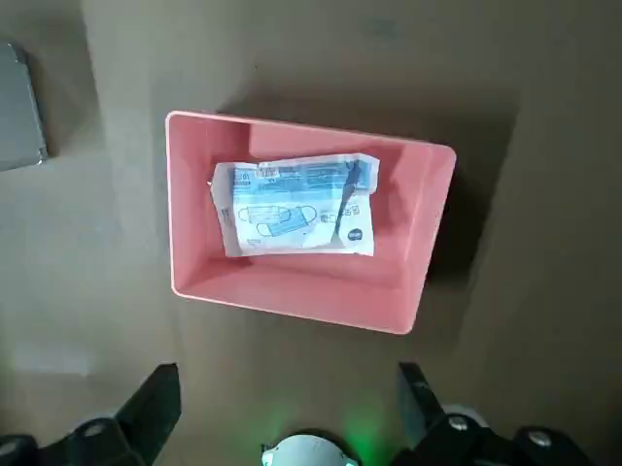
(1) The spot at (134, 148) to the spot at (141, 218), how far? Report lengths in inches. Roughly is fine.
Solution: 4 inches
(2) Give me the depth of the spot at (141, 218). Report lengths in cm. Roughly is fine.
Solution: 59 centimeters
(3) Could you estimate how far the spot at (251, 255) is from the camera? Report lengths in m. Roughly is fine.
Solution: 0.58 meters
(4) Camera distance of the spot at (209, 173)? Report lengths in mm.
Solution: 543 millimeters
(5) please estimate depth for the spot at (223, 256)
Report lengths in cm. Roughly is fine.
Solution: 59 centimeters
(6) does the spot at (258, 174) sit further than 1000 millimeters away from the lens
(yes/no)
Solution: no
